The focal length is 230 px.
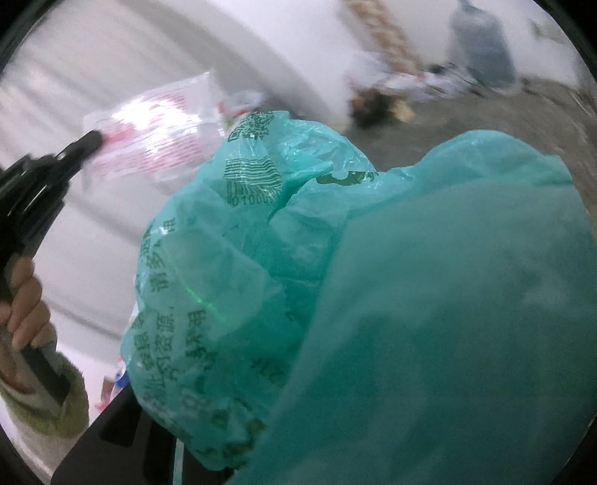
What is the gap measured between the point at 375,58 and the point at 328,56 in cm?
27.2

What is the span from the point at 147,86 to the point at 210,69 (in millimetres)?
409

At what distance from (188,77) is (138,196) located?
2.575 ft

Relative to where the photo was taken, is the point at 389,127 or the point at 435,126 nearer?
the point at 435,126

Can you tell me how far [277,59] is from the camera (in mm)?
909

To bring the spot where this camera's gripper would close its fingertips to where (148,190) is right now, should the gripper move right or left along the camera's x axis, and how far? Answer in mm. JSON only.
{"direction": "left", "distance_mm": 831}

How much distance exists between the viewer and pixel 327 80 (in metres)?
1.03

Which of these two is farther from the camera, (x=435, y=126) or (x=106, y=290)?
(x=106, y=290)

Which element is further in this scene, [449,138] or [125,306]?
[125,306]

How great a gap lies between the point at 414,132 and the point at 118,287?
6.163 ft

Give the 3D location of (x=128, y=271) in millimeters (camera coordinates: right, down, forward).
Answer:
(-1077, 159, 1186)

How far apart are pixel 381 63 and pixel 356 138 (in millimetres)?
535

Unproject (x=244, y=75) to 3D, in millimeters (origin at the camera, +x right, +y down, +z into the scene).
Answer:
(-331, -1117, 1158)

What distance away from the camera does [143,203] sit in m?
1.08

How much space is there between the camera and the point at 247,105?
113.9cm

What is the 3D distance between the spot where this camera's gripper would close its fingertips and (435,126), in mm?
1000

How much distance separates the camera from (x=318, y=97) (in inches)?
42.16

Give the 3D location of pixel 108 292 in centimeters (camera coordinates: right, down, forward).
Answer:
(-124.8, 30.1, 113.1)

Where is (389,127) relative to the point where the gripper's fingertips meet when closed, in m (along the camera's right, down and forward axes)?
(0.447, -0.611, 0.800)

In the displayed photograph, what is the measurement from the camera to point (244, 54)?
3.205 ft

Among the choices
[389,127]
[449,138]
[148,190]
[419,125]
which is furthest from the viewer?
[148,190]

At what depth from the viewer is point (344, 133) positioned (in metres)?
1.16

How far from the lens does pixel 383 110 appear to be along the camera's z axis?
932 mm

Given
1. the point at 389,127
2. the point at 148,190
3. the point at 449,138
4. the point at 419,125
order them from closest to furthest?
the point at 449,138
the point at 419,125
the point at 389,127
the point at 148,190

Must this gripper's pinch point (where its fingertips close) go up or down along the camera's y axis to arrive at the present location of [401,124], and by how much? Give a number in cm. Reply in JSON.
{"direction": "up", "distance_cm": 60.6}

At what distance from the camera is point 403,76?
84.7 cm

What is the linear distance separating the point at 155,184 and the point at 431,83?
59.92 inches
